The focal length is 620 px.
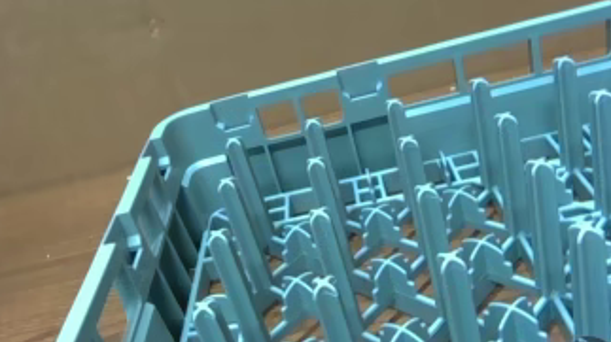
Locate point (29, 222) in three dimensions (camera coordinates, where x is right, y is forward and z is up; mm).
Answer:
(-277, 600, -51)

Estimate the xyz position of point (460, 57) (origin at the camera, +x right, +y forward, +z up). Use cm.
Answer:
(10.7, 42.9, 7.9)

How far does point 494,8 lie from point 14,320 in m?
0.495

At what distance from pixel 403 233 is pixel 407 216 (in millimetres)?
12

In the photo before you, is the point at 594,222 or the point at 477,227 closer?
the point at 594,222

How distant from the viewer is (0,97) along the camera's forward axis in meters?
0.618

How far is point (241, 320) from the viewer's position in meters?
0.344

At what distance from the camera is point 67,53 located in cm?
59.6

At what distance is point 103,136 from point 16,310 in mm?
225

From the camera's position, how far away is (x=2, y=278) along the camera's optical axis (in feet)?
1.693

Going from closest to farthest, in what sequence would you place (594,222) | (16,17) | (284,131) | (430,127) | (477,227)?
(594,222), (477,227), (430,127), (284,131), (16,17)

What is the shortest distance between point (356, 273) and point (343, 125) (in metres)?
0.112

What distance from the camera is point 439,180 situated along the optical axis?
45.6 cm

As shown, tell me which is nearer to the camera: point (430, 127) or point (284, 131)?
point (430, 127)

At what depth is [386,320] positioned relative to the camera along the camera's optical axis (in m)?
0.376

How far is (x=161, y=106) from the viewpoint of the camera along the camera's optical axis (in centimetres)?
62.5

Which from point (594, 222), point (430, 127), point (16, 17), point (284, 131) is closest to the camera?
point (594, 222)

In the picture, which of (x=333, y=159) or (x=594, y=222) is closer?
(x=594, y=222)

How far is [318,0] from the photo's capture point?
22.62 inches

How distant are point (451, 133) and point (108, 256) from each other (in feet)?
0.854

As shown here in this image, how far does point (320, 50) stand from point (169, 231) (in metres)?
0.271

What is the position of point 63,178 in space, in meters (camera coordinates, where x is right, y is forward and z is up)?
(-0.269, 0.665, -0.008)

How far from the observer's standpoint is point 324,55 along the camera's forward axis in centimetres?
60.1
